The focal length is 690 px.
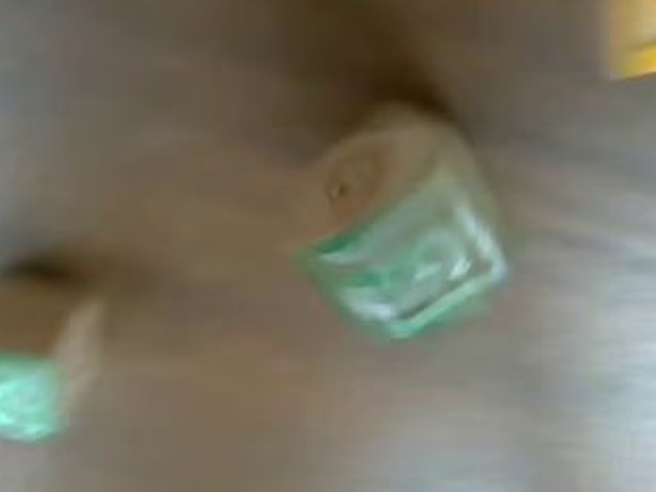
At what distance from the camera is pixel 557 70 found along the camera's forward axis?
14.7 centimetres

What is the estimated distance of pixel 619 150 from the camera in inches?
6.09

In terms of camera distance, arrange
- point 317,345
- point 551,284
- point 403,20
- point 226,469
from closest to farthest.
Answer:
1. point 403,20
2. point 551,284
3. point 317,345
4. point 226,469

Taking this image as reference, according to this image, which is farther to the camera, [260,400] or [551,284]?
[260,400]

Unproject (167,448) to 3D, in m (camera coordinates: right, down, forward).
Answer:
(-0.055, 0.070, 0.234)

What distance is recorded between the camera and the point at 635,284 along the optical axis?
174mm

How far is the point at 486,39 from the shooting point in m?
0.15

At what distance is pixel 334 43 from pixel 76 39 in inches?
2.28

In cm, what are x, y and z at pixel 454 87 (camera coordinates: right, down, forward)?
(2.8, -3.4, 15.2)

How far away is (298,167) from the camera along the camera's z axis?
167 millimetres

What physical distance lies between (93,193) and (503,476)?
15.4 centimetres

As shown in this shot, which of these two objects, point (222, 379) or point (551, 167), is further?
point (222, 379)

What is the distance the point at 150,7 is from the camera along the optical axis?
15.1cm

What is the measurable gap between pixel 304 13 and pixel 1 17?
0.07 meters

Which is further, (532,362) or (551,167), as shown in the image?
(532,362)

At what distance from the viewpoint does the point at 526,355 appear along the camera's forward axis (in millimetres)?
191

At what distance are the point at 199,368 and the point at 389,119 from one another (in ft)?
0.33

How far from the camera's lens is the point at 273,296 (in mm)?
190

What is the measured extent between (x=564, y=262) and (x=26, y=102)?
0.14 m

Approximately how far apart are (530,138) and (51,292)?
5.27 inches

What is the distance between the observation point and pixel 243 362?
0.675 ft

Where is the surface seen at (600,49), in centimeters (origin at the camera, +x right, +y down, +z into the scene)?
(5.6, -4.0, 14.3)

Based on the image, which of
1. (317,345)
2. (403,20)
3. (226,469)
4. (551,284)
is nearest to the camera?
(403,20)
